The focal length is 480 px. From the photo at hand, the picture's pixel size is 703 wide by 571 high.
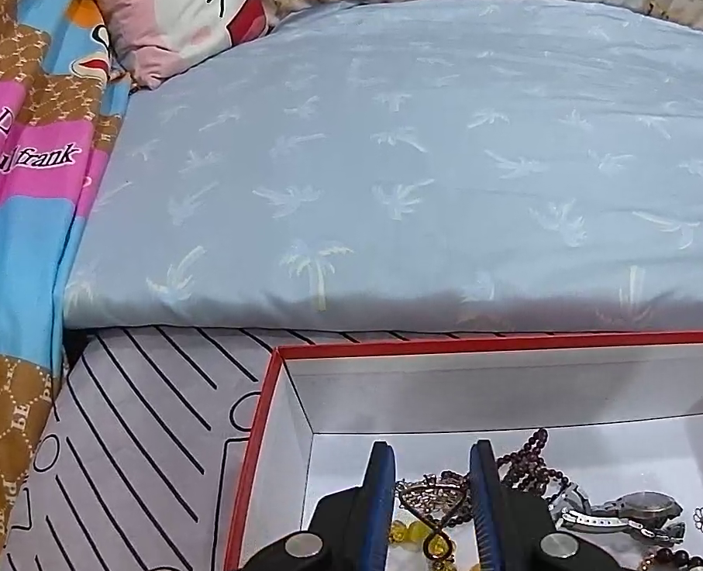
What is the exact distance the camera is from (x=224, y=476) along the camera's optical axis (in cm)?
21.7

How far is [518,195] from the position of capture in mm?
305

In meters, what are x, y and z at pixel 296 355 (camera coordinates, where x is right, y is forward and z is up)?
(-0.023, 0.193, -0.028)

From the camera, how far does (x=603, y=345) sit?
6.82 inches

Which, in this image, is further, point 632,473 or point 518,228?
point 518,228

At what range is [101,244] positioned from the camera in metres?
0.325

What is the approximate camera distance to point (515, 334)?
240mm

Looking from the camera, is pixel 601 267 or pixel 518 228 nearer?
pixel 601 267

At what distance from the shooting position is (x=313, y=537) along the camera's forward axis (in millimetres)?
79

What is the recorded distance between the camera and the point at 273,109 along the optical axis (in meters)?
0.467

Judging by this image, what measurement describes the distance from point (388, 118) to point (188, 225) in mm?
206

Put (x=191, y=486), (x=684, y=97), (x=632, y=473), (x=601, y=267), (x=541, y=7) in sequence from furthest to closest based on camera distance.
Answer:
(x=541, y=7) → (x=684, y=97) → (x=601, y=267) → (x=191, y=486) → (x=632, y=473)

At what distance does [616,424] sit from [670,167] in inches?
9.81

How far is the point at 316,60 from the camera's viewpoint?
1.964 ft

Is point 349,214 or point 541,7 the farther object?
point 541,7

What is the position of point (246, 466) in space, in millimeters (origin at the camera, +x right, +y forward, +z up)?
(-38, 154, -61)

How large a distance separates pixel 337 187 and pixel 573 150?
19.4 centimetres

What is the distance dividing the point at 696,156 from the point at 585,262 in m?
0.229

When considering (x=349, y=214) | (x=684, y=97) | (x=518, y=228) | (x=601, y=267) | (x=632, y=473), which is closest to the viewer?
(x=632, y=473)

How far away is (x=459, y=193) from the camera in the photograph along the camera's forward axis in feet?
1.023

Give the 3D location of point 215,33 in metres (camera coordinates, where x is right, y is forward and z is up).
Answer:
(-0.239, 0.696, 0.418)

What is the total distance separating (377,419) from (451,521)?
0.191ft

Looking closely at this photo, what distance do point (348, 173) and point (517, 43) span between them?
0.455m
